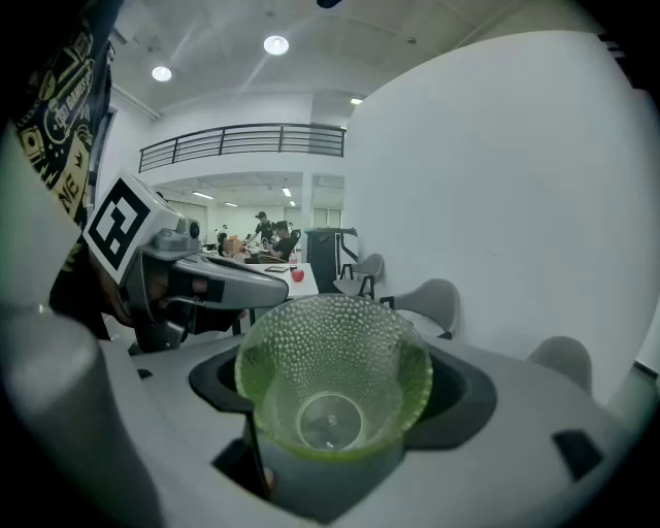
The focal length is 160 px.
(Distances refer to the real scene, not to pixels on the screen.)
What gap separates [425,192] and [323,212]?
20.360 ft

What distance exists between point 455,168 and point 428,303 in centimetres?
87.4

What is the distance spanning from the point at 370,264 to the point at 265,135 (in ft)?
12.70

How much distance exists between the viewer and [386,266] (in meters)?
1.62

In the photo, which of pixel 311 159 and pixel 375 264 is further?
pixel 311 159

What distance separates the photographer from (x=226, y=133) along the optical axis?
279.4cm

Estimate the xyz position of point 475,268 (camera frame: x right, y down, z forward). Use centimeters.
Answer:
(75.1, 4.0, 66.1)

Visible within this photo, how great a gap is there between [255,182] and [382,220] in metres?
3.97

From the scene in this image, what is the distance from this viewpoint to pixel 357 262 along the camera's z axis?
215.8cm

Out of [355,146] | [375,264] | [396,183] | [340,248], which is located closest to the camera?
[396,183]

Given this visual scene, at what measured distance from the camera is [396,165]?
4.450 ft

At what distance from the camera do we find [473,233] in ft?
2.19

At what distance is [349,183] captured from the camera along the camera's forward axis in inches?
116.16

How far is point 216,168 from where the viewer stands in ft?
9.39

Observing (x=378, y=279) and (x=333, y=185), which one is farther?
(x=333, y=185)

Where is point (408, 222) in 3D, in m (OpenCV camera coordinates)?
(0.637, -0.332, 1.242)

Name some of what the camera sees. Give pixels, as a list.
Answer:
- green cup [330, 376]

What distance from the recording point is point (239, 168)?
2955 mm
